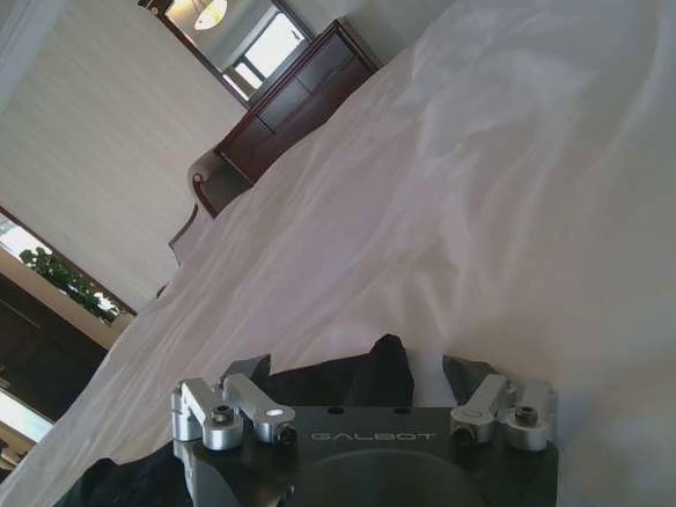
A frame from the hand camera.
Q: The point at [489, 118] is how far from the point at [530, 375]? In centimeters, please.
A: Around 26.1 centimeters
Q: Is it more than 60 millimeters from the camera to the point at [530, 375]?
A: Yes
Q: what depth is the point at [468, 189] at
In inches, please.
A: Around 11.7 inches
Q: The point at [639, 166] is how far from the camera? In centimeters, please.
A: Around 18.3 centimeters
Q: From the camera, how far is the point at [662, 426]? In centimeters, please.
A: Around 11.1 centimeters
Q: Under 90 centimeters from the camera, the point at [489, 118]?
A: Yes
